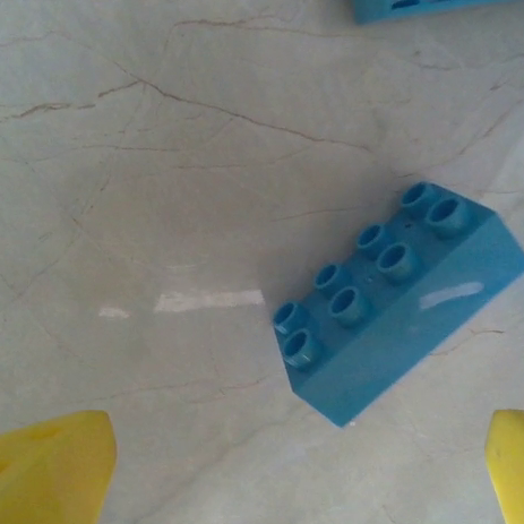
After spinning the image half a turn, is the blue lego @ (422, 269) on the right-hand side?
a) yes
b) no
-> b
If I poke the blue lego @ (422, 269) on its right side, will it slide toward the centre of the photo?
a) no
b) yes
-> b
